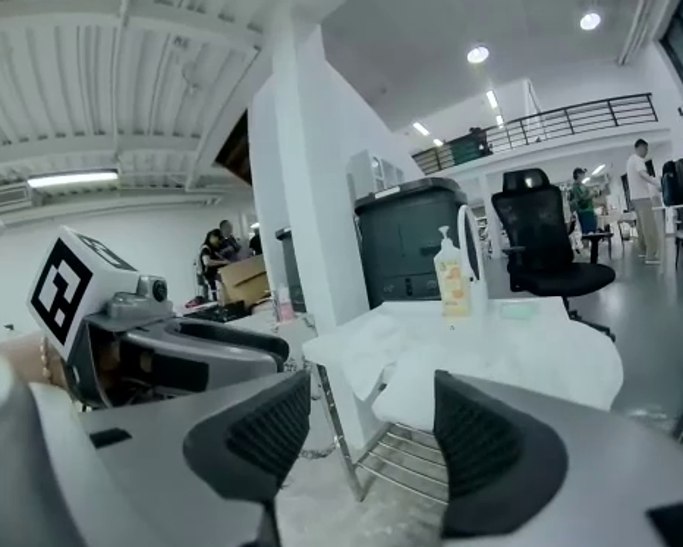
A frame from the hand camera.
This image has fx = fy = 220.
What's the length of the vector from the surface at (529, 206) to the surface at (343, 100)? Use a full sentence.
The Euclidean distance from the surface at (529, 206) to the surface at (343, 100) measures 2525 mm.
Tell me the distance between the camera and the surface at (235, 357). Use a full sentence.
The distance between the lens and the surface at (235, 357) is 127 mm.
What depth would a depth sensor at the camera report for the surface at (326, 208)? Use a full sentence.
From the viewpoint of this photo, the surface at (326, 208) is 977 mm away.
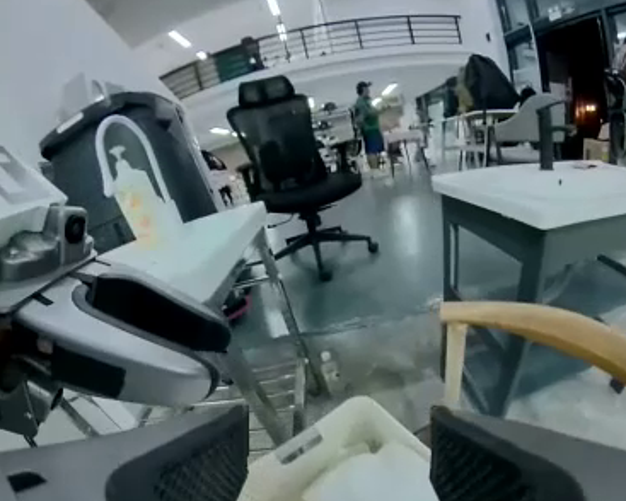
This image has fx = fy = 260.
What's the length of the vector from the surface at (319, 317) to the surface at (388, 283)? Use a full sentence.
The Euclidean distance from the surface at (319, 317) to the surface at (388, 283) measures 370 mm.
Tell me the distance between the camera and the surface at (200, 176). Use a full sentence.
The distance between the lens and the surface at (200, 176) is 1154 mm.
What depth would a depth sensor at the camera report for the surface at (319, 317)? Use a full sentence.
From the viewpoint of this photo, the surface at (319, 317) is 1045 mm away.
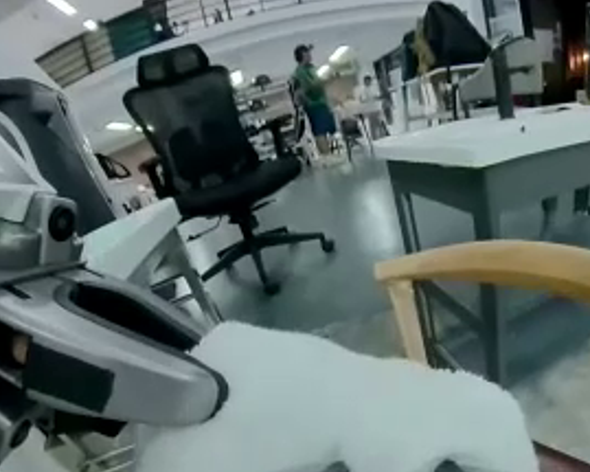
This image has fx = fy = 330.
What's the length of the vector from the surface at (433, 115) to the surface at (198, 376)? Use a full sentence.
The Euclidean distance from the surface at (433, 115) to the surface at (198, 376) measures 3207 mm.
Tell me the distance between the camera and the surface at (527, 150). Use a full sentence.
The distance between the lens and the surface at (527, 150) is 395 mm.
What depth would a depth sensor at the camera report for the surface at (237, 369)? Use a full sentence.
From the viewpoint of this photo, the surface at (237, 369) is 132 mm away.
